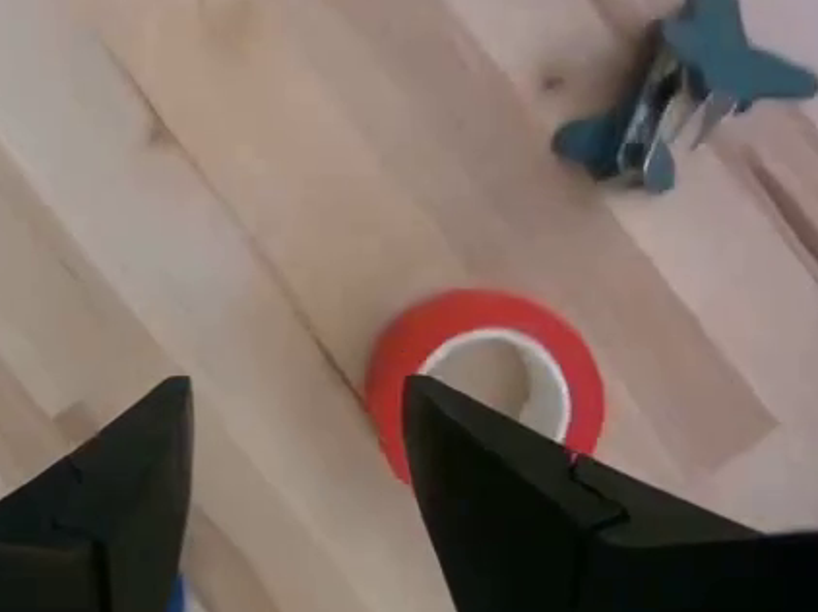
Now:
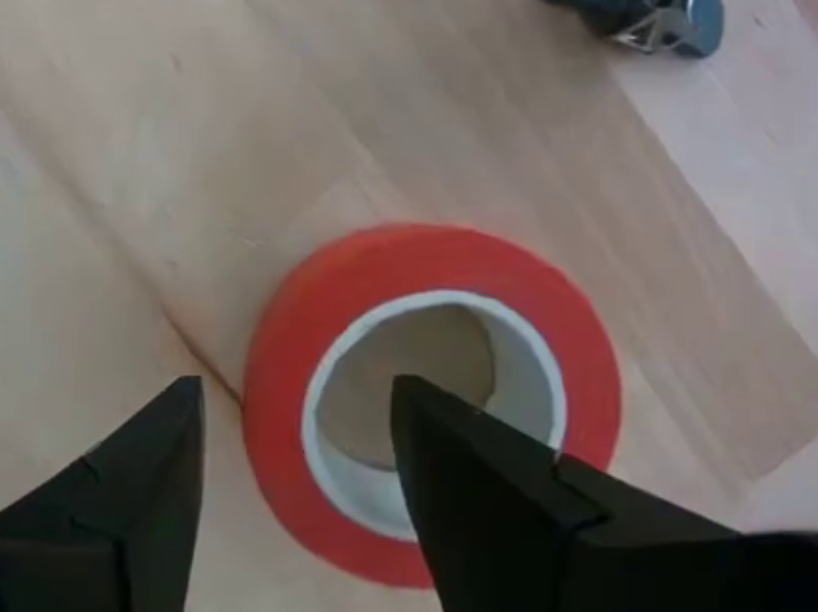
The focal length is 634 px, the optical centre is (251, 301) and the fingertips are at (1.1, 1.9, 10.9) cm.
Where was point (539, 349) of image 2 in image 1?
[553, 369]
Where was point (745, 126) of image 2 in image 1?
[693, 237]
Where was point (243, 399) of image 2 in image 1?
[363, 398]
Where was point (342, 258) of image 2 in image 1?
[430, 307]
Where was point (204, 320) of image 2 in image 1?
[340, 345]
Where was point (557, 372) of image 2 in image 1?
[564, 386]
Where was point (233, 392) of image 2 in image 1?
[356, 393]
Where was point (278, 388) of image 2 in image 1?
[387, 391]
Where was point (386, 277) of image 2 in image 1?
[458, 320]
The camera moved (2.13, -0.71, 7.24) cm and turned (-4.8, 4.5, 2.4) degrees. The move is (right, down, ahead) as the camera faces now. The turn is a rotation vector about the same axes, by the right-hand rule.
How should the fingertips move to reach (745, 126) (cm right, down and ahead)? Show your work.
In image 1: (693, 237)
Lens distortion: small
With the camera's turn undone = (693, 237) rotated by (4.8, -4.5, -2.4) degrees = (624, 170)
Parallax in x = 624 − 745 = -121 px
Pixels from centre = 624 − 251 = 373 px
Depth = (focal length × move right − pixels from centre × move ahead) ÷ parallax = (634 × 2.13 − 373 × 7.24) ÷ (-121) = (1350.42 − 2700.52) ÷ (-121) = -1350.1 ÷ (-121) = 11.2 cm
Right of the camera ≈ 8.9 cm
Down from the camera ≈ -3.1 cm
From the fingertips = (right, down, depth) − fingertips = (8.9, -3.1, 11.2) − (1.1, 1.9, 10.9) = (7.8, -5.0, 0.3) cm
Between the fingers? no
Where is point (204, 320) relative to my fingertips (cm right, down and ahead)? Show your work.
In image 1: (340, 345)
Lens distortion: small
With the camera's turn undone = (340, 345) rotated by (4.8, -4.5, -2.4) degrees = (290, 289)
Parallax in x = 290 − 204 = 86 px
Pixels from centre = 290 − 251 = 39 px
Depth = (focal length × move right − pixels from centre × move ahead) ÷ parallax = (634 × 2.13 − 39 × 7.24) ÷ 86 = (1350.42 − 282.36) ÷ 86 = 1068.06 ÷ 86 = 12.4 cm
Right of the camera = (x − centre x) × depth ÷ focal length = (204 − 251) × 12.4 ÷ 634 = -0.9 cm
Down from the camera = (y − centre y) × depth ÷ focal length = (320 − 301) × 12.4 ÷ 634 = 0.4 cm
From the fingertips = (right, down, depth) − fingertips = (-0.9, 0.4, 12.4) − (1.1, 1.9, 10.9) = (-2.0, -1.5, 1.5) cm
Between the fingers? no
